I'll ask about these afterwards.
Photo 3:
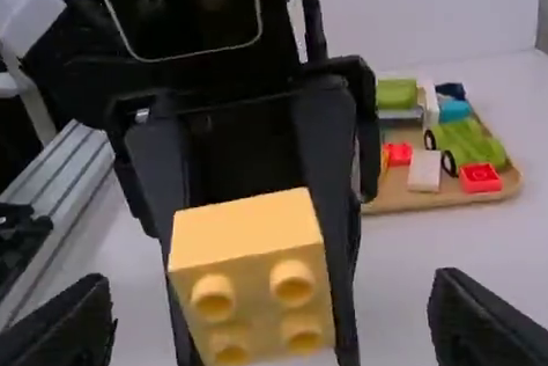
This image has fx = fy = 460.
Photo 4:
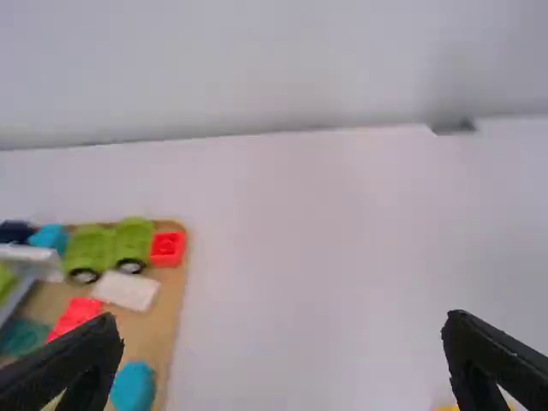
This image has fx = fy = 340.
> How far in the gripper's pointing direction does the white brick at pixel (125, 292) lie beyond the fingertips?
7.8 inches
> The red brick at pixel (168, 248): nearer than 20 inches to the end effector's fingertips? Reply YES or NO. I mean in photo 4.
YES
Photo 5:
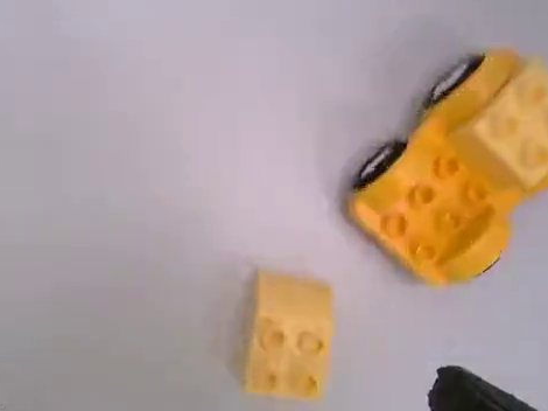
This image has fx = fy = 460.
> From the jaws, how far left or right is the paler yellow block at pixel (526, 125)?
4.6 inches to the right
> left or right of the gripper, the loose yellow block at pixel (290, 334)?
right
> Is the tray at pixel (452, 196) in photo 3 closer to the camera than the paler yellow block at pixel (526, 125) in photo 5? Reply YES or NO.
NO
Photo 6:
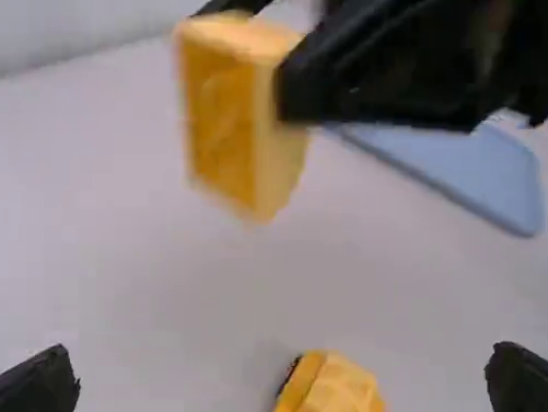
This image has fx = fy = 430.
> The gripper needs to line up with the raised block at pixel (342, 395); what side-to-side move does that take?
1.3 inches to the right
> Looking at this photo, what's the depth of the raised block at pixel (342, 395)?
9.1 inches
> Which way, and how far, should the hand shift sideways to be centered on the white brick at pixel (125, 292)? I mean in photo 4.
6.3 inches to the left
